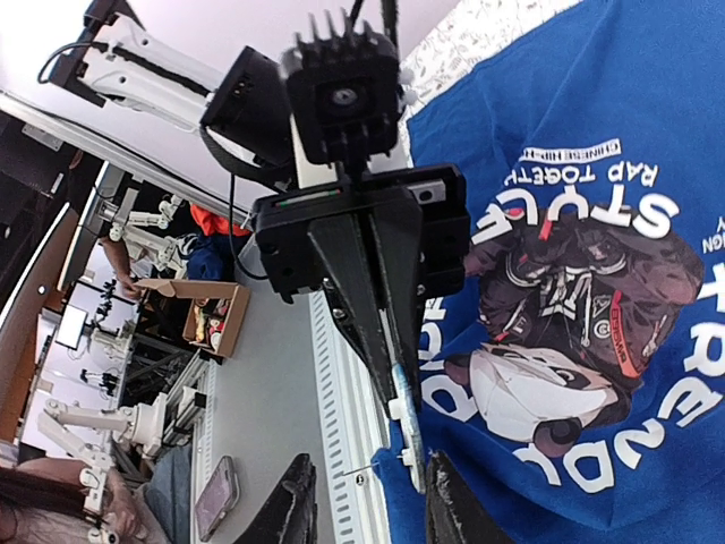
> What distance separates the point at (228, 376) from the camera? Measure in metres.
Its depth is about 0.639 metres.
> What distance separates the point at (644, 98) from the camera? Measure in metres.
Its depth is about 0.217 metres.
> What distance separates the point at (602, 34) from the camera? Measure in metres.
Its depth is about 0.264 metres.
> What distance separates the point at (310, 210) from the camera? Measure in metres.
Its depth is about 0.163 metres.
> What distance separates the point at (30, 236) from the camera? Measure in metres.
Its depth is about 3.544 metres.
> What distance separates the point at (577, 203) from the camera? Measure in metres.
Its depth is about 0.240 metres.
